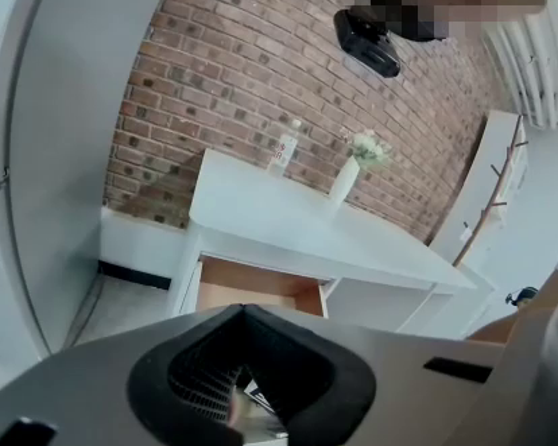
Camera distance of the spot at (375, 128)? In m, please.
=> 0.921
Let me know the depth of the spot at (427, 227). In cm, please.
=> 148.5
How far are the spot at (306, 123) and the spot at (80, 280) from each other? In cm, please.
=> 110.1
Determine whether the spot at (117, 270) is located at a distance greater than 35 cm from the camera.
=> Yes
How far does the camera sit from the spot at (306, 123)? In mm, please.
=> 800
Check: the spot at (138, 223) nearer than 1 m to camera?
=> Yes
